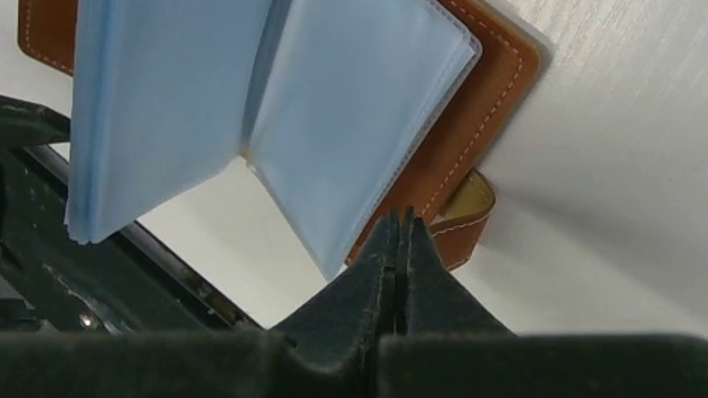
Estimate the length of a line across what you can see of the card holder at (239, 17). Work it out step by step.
Physical size ≈ 8.3 cm
Opposite edges: (76, 49), (447, 102)
Size in the image = sqrt((447 - 76)^2 + (102 - 49)^2) = 375 px
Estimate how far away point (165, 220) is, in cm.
26.9
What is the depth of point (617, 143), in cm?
14.4
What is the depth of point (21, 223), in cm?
35.6
